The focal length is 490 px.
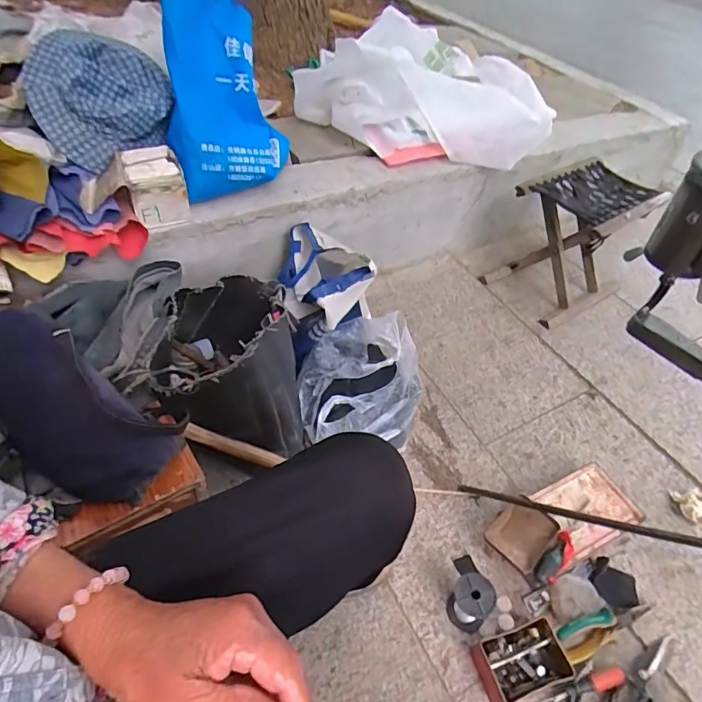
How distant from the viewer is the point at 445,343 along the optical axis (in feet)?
3.80

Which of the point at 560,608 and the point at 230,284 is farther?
the point at 230,284

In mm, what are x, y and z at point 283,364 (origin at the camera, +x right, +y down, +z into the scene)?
(-111, 22, 804)

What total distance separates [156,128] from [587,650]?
1297 millimetres

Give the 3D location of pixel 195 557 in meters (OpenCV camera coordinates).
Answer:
(-0.117, 0.155, 0.365)

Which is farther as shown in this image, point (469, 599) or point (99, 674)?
point (469, 599)

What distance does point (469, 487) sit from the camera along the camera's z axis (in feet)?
2.93

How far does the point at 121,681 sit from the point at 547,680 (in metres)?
0.65

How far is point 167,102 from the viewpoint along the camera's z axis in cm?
109.3

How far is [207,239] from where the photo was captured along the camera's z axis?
42.07 inches

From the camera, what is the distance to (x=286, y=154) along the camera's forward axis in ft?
3.75

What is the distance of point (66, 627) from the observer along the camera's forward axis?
0.27 m

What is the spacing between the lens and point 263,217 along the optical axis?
108.3cm

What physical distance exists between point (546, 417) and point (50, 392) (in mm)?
890

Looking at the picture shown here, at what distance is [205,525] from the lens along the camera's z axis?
38.0 centimetres

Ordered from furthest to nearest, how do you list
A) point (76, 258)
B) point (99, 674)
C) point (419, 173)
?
point (419, 173) → point (76, 258) → point (99, 674)

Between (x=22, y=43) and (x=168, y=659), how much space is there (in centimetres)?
151.3

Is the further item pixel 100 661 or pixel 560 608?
pixel 560 608

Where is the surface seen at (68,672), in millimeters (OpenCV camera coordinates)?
(-146, 167, 253)

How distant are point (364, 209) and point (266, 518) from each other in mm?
935

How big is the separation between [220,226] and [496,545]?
0.83m

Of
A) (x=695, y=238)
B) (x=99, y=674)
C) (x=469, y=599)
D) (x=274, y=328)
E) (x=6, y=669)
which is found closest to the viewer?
(x=6, y=669)

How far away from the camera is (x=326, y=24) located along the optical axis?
180.7 centimetres
